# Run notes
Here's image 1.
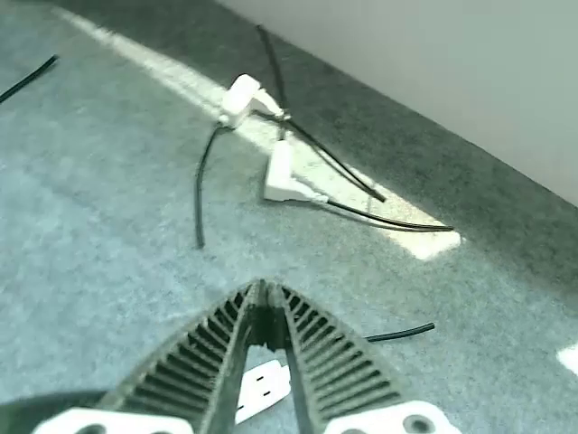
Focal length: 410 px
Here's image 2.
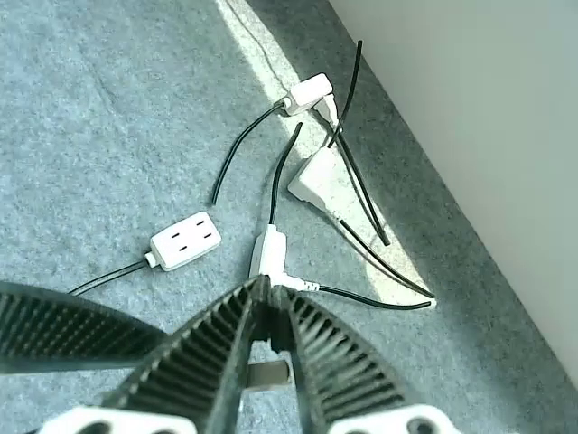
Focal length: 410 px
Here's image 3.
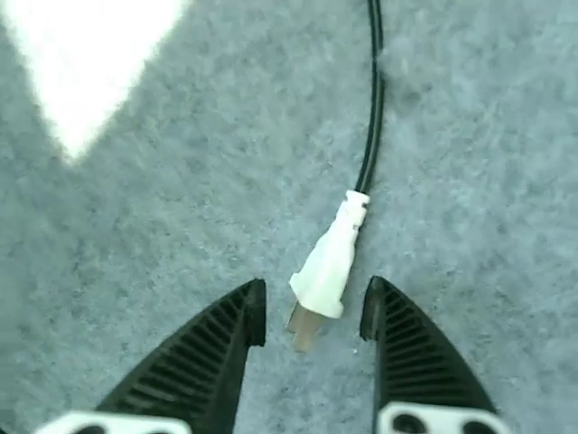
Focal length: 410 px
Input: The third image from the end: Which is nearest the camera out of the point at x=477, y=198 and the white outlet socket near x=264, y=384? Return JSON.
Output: {"value": "white outlet socket near x=264, y=384"}
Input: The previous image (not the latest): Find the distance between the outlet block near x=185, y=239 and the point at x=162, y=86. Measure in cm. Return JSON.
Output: {"value_cm": 12.8}
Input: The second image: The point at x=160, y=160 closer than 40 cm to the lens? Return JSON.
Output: {"value": true}
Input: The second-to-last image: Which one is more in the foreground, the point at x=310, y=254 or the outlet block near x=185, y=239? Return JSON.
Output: {"value": "outlet block near x=185, y=239"}
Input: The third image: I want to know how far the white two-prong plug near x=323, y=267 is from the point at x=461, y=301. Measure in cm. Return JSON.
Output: {"value_cm": 5.1}
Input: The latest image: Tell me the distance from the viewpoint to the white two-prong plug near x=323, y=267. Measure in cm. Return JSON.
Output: {"value_cm": 12.8}
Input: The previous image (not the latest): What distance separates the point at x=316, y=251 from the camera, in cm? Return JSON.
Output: {"value_cm": 34.2}
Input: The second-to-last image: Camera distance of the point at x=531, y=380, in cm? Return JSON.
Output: {"value_cm": 39.4}
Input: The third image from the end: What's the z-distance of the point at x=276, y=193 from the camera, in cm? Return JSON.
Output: {"value_cm": 37.4}
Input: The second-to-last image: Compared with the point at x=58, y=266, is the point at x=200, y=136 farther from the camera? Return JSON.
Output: {"value": true}
